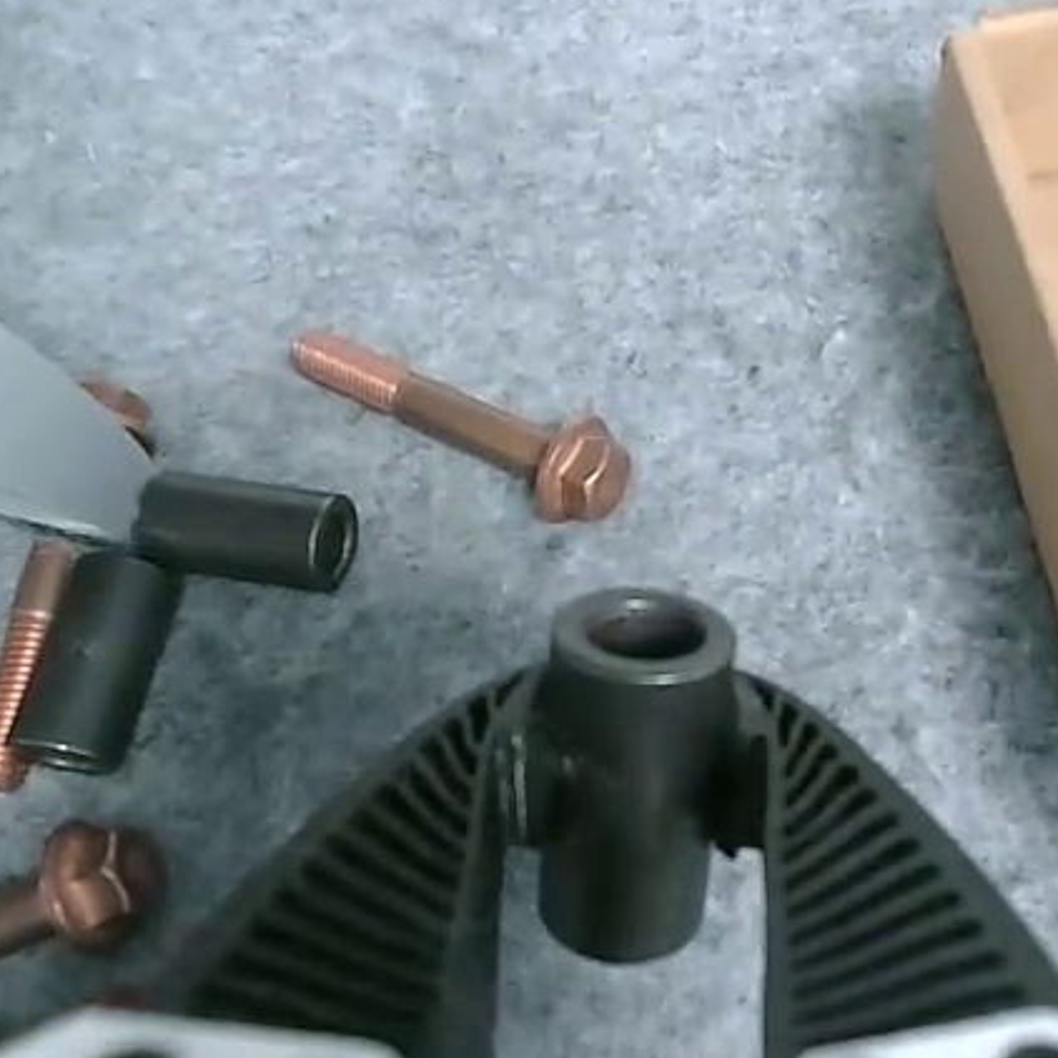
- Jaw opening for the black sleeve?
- 1.0 in.
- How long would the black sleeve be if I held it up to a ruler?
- 1.6 in.
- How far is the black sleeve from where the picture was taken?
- 4.6 in.
